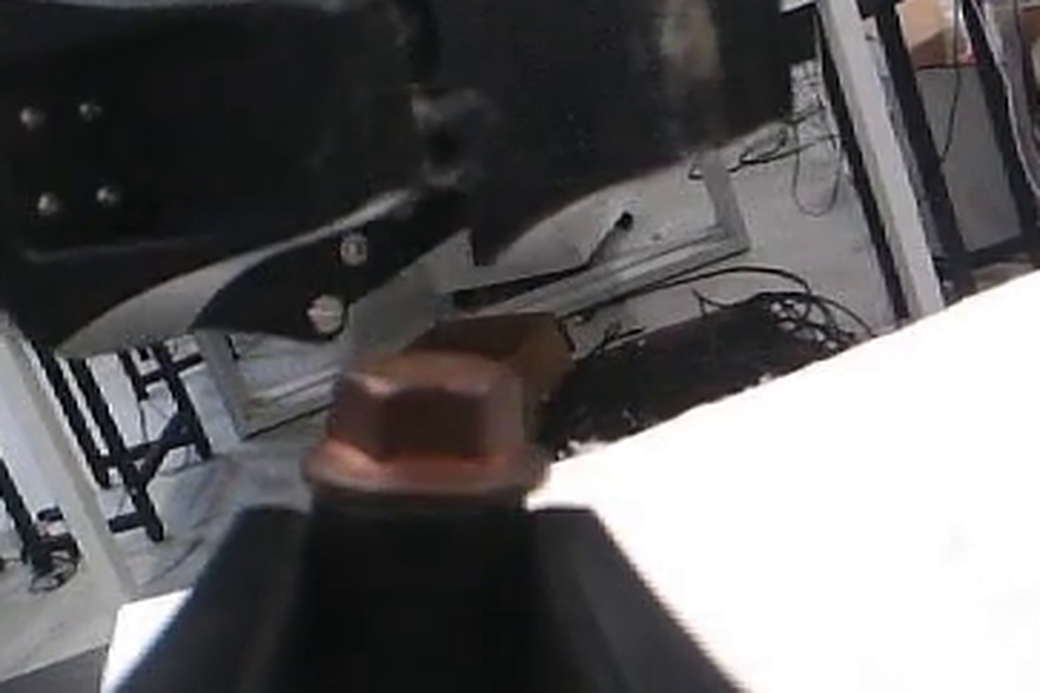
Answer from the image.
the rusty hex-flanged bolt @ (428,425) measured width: 1.6 centimetres
